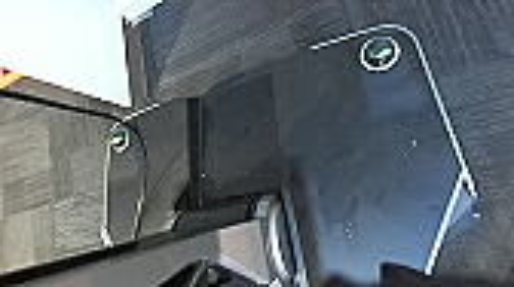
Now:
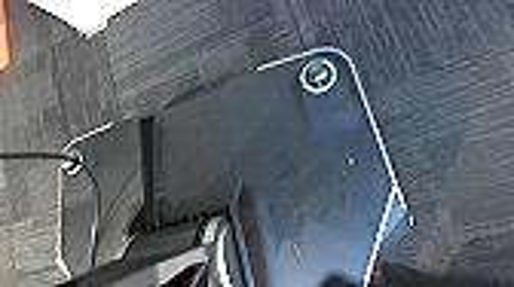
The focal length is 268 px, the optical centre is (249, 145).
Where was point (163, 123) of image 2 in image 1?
[208, 105]
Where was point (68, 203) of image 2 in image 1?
[115, 179]
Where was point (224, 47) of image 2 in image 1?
[267, 34]
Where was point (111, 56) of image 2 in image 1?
[154, 44]
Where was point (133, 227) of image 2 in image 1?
[178, 203]
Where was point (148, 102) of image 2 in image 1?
[187, 90]
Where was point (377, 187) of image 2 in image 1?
[443, 172]
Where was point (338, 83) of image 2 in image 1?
[399, 62]
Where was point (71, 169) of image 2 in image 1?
[120, 145]
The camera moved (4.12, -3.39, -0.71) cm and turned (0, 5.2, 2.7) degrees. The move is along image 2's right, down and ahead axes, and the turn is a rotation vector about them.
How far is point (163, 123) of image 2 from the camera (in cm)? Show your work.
Same point in image 1: (208, 105)
Lens distortion: small
With the camera's turn undone = (208, 105) rotated by (0, -5.2, -2.7) degrees = (181, 107)
Parallax in x = 181 - 163 = 18 px
Pixels from centre = 181 - 249 = -68 px
Depth = (focal length * move right - pixels from centre * move ahead) / parallax = (268 * 4.12 - (-68) * (-0.71)) / 18 = (1104.16 - 48.28) / 18 = 1055.88 / 18 = 58.7 cm
